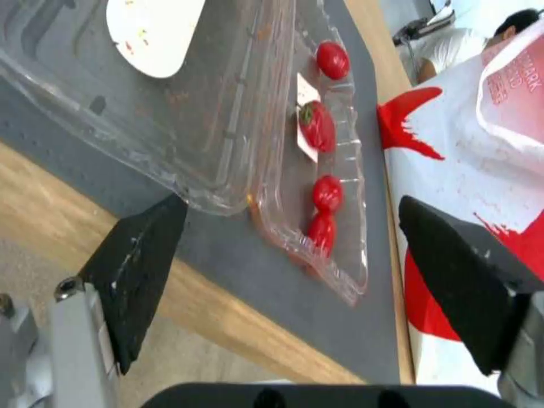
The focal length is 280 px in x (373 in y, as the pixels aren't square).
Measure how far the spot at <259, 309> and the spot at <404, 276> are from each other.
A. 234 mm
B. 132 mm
A. 234 mm
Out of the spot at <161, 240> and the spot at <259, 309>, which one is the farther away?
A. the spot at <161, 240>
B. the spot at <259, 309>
B. the spot at <259, 309>
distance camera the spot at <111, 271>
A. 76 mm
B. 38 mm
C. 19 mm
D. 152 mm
A. 76 mm
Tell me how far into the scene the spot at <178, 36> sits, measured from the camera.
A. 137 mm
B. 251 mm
A. 137 mm
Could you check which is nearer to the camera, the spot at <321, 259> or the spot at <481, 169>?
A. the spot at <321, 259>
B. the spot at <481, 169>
A. the spot at <321, 259>
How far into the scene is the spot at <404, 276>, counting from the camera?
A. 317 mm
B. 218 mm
A. 317 mm
